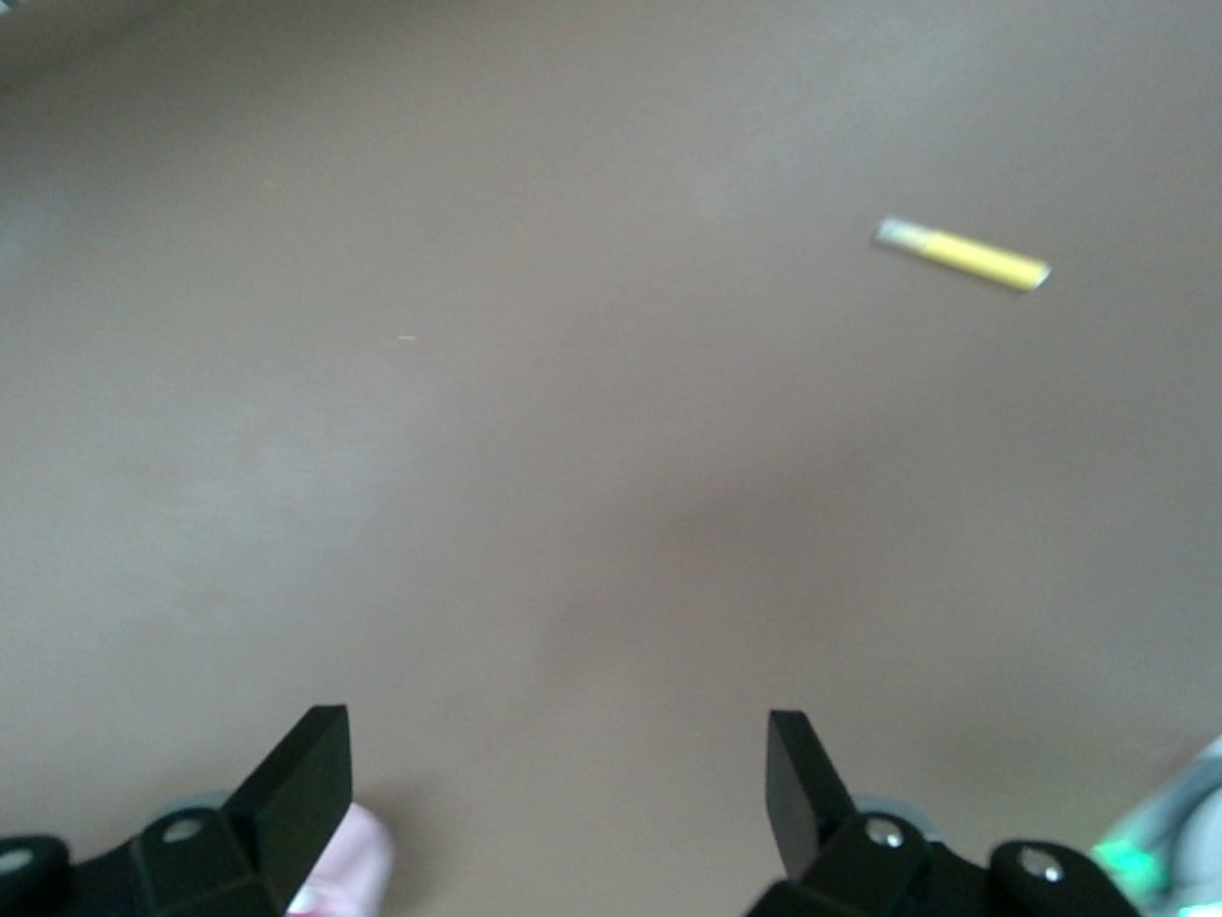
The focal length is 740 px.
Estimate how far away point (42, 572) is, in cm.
47.3
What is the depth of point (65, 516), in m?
0.474
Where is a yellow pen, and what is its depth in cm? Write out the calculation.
Position in the image: (990, 262)
Edges: (879, 226), (1045, 279)
Size in pixels = sqrt((1045 - 879)**2 + (279 - 226)**2) = 174 px
True size ~ 13.5 cm
Depth = focal length * true size / size in pixels = 740 * 13.5 / 174 = 57.4 cm
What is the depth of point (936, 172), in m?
0.545
